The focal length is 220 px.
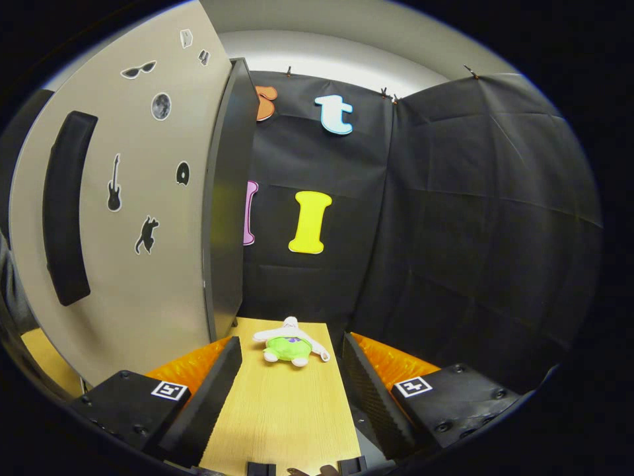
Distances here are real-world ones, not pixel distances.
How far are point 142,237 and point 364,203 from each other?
86.7 cm

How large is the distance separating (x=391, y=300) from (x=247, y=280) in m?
0.64

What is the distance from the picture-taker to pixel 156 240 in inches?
8.10

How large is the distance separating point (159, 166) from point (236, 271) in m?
0.45

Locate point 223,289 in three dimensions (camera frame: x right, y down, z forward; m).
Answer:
(-0.223, 0.141, 0.460)

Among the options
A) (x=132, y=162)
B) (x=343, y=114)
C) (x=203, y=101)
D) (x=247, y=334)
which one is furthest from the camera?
(x=343, y=114)

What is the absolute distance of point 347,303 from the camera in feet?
3.31

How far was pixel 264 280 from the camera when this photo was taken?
0.88 m

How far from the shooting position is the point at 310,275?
0.93m

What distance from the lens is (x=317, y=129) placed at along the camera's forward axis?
81.3 cm

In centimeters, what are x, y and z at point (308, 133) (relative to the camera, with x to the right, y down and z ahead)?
(-2.1, -50.5, 80.7)

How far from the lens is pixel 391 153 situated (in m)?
0.91

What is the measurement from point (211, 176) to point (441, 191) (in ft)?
2.52

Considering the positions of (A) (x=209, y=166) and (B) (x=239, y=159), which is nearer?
(A) (x=209, y=166)

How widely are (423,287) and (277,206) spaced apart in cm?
68.9

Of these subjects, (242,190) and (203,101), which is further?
(242,190)

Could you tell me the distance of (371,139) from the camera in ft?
2.89

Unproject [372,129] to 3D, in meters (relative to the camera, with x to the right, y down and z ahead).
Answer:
(0.283, -0.589, 0.874)

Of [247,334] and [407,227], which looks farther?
[407,227]

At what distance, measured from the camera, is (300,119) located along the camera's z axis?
787 mm

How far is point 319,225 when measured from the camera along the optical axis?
0.89m

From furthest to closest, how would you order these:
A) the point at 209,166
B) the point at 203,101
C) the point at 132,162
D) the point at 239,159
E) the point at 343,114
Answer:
the point at 343,114 → the point at 239,159 → the point at 209,166 → the point at 203,101 → the point at 132,162

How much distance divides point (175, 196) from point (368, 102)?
3.441 feet
